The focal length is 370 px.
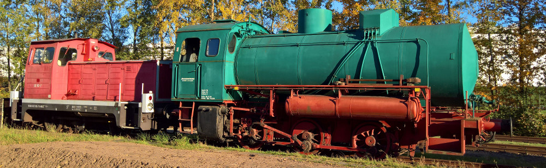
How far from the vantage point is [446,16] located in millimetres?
19766

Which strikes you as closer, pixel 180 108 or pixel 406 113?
pixel 406 113

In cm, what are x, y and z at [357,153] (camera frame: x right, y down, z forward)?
(195, 161, 862)

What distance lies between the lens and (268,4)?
2764 cm

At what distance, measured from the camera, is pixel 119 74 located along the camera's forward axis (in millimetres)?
12617

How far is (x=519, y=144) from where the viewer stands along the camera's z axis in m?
13.1

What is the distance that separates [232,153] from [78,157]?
3.38 meters

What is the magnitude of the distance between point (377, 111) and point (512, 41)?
53.0 feet

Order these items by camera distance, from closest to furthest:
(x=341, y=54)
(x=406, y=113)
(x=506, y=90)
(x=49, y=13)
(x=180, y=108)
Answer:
(x=406, y=113) → (x=341, y=54) → (x=180, y=108) → (x=506, y=90) → (x=49, y=13)

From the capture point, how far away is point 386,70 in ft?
26.8

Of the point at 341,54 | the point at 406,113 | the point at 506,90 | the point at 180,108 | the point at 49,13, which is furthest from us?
the point at 49,13

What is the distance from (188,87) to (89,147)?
2.83 m

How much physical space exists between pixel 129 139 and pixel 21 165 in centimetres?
362

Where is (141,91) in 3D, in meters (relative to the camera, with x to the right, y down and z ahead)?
(-4.34, 0.24, 12.28)

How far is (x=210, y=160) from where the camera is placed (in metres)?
7.76

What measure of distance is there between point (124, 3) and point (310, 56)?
25995 millimetres

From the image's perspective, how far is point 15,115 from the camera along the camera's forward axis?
1349cm

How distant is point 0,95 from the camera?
1099 inches

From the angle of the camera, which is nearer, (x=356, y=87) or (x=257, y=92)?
(x=356, y=87)

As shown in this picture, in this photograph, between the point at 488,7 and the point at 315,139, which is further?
the point at 488,7

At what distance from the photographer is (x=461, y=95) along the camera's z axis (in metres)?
7.74

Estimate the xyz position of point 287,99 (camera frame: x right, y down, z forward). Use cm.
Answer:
(33, 36, 856)

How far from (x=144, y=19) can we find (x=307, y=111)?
23546 millimetres
